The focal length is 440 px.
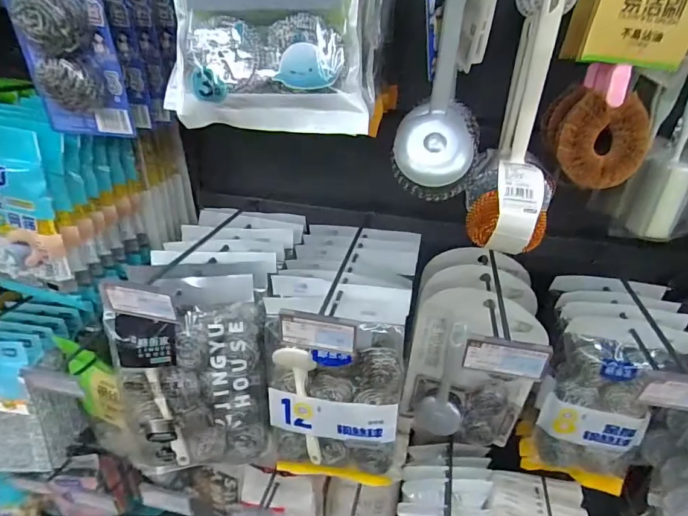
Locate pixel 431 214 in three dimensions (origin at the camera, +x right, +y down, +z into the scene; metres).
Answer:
(0.140, -0.069, 0.697)

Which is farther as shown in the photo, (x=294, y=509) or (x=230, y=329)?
(x=294, y=509)

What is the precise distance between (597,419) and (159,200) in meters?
0.71

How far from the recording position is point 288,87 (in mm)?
328

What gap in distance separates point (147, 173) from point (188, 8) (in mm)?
403

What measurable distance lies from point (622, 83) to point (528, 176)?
4.62 inches

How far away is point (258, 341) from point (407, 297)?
0.20 meters

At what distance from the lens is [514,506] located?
71.1 centimetres

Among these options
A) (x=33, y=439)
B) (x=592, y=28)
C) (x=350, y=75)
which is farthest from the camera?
(x=33, y=439)

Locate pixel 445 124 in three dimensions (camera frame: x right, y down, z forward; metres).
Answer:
(0.090, -0.118, 0.389)

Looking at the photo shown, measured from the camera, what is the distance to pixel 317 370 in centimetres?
59.6

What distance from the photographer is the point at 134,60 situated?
19.77 inches

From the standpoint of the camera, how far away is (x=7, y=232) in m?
0.56

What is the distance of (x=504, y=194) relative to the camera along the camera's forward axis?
0.41 m

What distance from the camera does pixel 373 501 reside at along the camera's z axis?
802mm

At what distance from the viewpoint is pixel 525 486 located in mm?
736

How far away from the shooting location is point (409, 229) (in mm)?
721

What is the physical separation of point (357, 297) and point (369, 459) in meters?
0.24

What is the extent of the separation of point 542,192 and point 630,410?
13.89 inches

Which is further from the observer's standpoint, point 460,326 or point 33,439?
point 33,439

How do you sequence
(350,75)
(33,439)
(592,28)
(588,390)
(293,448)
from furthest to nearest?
(33,439), (293,448), (588,390), (592,28), (350,75)

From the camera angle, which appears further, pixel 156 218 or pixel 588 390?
pixel 156 218

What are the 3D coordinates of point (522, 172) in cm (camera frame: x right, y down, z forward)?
(17.6, -8.4, 42.4)
